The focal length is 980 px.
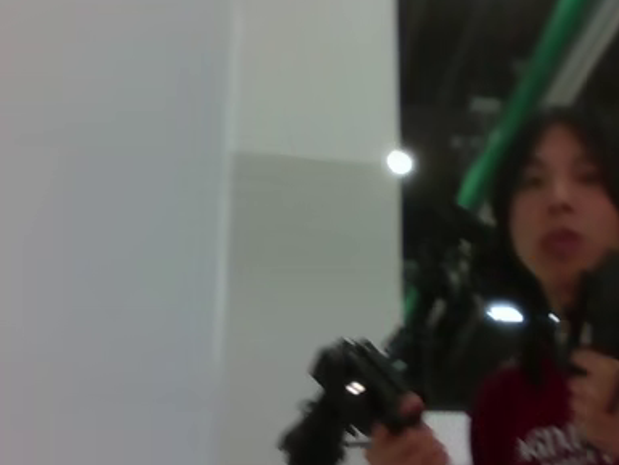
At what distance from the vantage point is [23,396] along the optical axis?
793 mm

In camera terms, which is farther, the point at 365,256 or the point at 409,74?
the point at 409,74

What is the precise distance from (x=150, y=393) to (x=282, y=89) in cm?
126.7

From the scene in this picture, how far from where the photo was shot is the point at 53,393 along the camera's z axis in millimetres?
798

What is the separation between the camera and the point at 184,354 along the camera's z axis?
826mm

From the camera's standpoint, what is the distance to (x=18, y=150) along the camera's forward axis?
0.88 m

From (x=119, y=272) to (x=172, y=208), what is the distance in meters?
0.08

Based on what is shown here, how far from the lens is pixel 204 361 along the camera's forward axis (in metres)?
0.83

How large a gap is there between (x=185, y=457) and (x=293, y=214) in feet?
3.68

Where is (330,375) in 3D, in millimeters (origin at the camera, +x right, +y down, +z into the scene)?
(22, 150, 1022)

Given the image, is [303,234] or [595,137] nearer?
[595,137]

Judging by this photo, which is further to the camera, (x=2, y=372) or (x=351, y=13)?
(x=351, y=13)

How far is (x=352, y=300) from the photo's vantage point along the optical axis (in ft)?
6.05

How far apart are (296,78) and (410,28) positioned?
2292mm

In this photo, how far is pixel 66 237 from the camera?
851 mm

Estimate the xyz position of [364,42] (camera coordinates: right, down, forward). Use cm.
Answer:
(11.7, -40.6, 208.5)

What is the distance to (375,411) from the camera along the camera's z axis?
1017 mm
